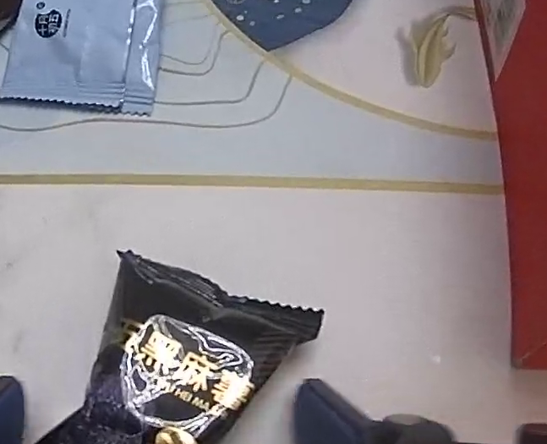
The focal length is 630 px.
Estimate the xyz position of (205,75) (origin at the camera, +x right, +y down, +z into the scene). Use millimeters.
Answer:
(-23, -52, 219)

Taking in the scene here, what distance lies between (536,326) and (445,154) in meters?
0.068

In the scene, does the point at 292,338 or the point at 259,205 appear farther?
the point at 259,205

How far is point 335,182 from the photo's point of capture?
0.654ft

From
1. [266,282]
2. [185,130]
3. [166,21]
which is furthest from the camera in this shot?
[166,21]

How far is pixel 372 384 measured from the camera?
0.172 m

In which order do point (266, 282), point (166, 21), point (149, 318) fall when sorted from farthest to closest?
point (166, 21), point (266, 282), point (149, 318)

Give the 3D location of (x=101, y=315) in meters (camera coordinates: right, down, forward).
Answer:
(-0.051, 0.028, 0.181)

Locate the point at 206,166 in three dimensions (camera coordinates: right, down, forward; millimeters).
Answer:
(-21, -18, 203)

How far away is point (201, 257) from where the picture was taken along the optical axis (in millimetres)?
189

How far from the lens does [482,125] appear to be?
208mm

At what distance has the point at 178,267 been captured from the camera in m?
0.173

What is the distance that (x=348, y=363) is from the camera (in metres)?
0.175

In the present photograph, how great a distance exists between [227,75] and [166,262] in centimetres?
7.3

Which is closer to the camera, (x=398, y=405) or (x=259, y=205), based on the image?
(x=398, y=405)

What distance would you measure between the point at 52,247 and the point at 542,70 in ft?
0.516

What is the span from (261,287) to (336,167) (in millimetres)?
47

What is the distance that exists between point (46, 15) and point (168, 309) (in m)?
0.130

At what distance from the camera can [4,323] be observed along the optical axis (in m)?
0.180

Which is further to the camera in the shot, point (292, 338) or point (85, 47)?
point (85, 47)

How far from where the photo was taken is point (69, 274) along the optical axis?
0.614ft

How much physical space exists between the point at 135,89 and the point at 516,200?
0.133 m

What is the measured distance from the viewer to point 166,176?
202 mm
